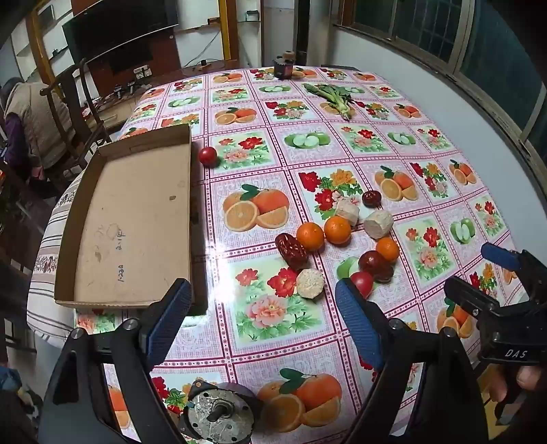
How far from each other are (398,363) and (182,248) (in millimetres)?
251

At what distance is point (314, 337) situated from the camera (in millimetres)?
199

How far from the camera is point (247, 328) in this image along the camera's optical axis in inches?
8.15

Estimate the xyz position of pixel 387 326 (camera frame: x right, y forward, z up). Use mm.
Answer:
(51, 67, -42)

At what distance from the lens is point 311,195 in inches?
11.60

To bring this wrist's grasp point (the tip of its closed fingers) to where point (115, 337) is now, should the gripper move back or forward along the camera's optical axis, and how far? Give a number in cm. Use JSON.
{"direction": "back", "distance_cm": 7.4}

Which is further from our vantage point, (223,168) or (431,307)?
(223,168)

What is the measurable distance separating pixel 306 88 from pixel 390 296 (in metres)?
0.53

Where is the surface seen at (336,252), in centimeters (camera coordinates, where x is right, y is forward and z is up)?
(9.1, 25.0, -3.6)

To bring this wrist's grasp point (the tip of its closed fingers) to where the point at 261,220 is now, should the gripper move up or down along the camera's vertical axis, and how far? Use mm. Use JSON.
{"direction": "up", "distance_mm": 39}

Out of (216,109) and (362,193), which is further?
(216,109)

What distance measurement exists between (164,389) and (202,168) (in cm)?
32.3

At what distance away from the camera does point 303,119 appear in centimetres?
39.7

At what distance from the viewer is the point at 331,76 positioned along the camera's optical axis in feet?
1.81

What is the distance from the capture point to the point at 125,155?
1.118 ft

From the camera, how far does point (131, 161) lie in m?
0.33

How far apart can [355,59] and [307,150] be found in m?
1.94

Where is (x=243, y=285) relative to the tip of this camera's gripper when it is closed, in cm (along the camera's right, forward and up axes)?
(-2.2, 10.1, -3.5)

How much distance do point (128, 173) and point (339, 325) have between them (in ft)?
1.31

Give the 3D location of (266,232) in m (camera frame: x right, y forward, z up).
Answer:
(0.004, 0.266, -0.010)

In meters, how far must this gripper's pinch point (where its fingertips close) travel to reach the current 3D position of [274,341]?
0.11

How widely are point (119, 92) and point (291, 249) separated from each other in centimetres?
241.2

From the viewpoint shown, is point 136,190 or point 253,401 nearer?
point 253,401

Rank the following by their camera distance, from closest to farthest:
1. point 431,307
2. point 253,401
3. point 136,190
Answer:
point 253,401, point 431,307, point 136,190

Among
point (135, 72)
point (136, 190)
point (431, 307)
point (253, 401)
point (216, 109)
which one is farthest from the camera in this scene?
point (135, 72)

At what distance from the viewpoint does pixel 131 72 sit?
1.57m

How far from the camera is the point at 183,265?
24.0 cm
